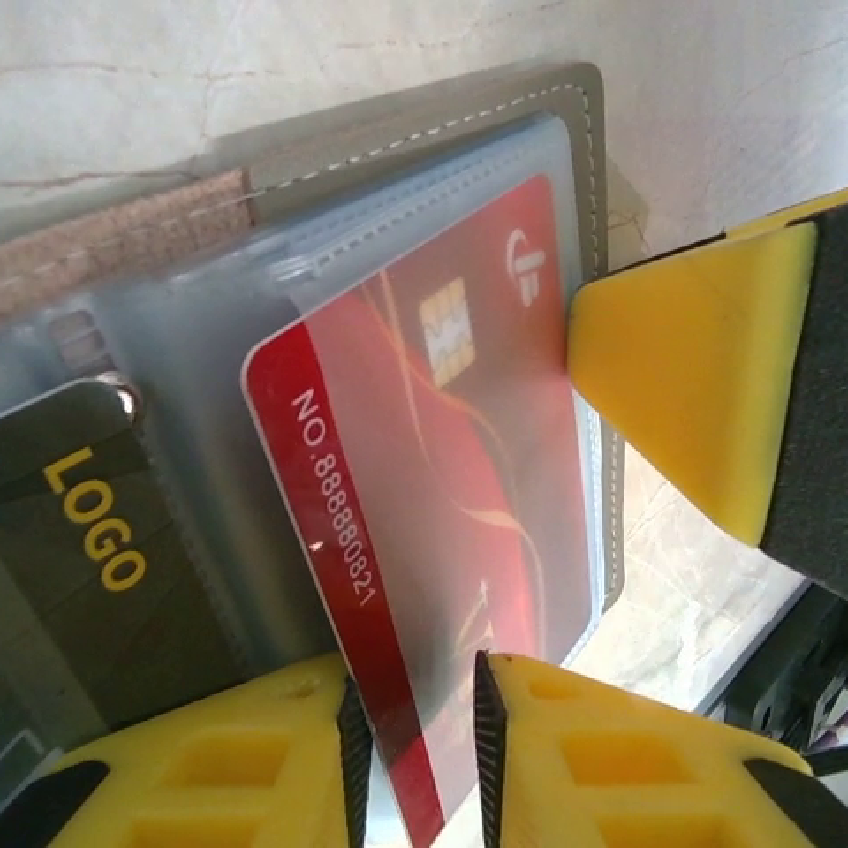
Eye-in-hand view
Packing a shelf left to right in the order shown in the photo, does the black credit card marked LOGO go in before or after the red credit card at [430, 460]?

Before.

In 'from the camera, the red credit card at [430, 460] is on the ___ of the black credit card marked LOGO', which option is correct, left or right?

Right.

